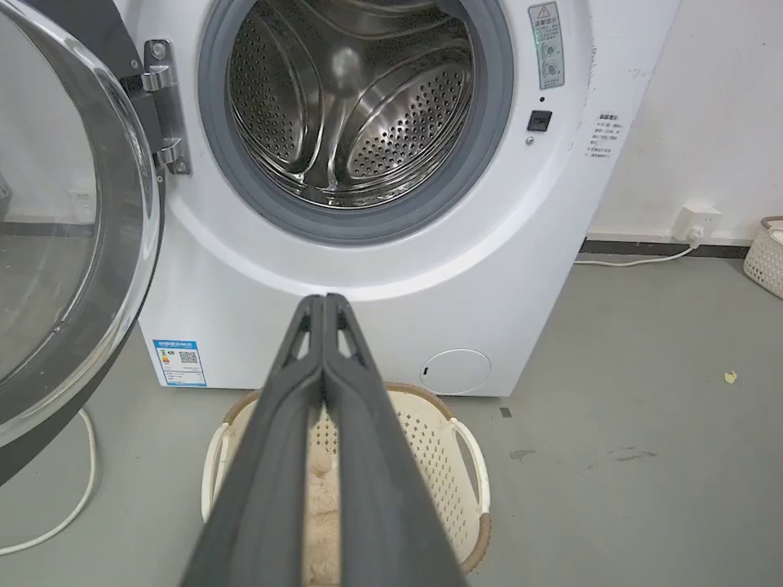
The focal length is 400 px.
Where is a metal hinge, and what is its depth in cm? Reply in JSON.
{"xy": [158, 78], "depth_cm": 40.0}
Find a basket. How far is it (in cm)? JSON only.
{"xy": [433, 429], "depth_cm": 53.7}
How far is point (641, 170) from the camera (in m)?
0.997
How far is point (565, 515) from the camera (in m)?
0.559
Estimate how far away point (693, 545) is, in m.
0.523
